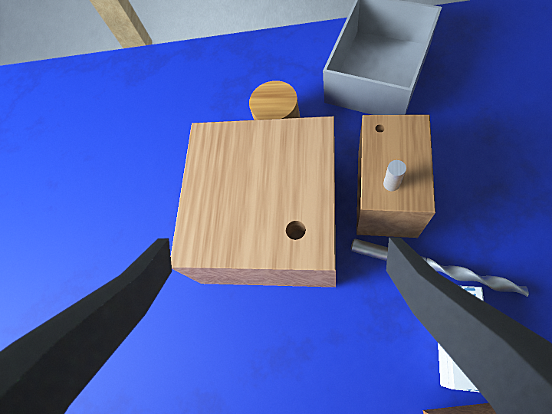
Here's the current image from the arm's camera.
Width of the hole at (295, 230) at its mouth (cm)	1.1
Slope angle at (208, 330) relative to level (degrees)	0
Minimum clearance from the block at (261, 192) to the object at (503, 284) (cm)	0.9
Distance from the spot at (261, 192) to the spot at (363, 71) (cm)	14.7
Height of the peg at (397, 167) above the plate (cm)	1.9
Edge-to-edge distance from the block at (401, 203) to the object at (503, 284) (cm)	0.4
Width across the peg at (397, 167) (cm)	0.9
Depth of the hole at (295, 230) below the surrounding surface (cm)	1.6
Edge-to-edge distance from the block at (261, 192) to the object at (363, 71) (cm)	4.3
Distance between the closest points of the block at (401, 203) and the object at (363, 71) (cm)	2.6
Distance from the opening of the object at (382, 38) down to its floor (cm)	3.3
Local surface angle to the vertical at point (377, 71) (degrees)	90
